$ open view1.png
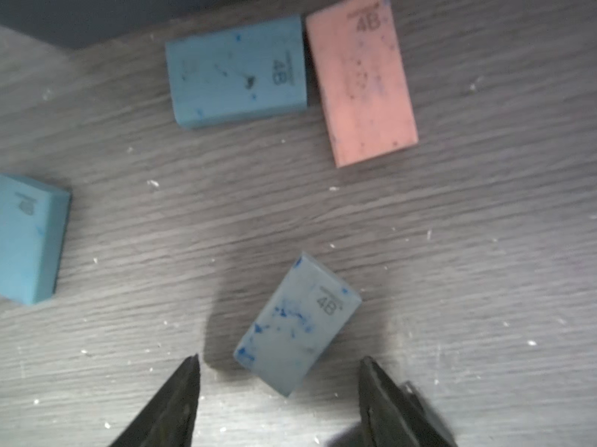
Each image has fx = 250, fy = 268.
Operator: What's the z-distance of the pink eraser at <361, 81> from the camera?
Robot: Depth: 76 millimetres.
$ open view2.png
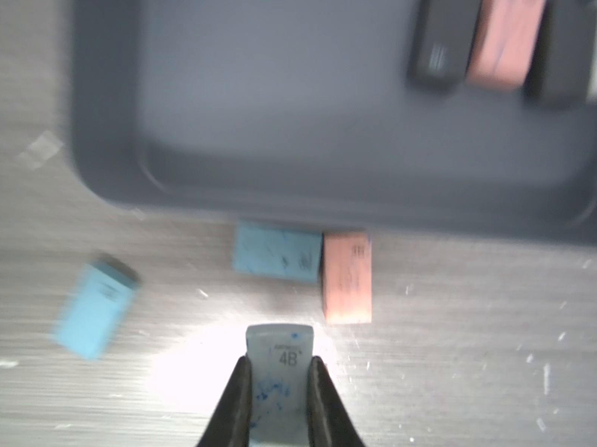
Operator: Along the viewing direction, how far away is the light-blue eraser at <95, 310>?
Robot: It's about 123 millimetres away.
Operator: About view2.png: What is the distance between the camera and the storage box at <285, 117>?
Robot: Estimated at 131 millimetres.
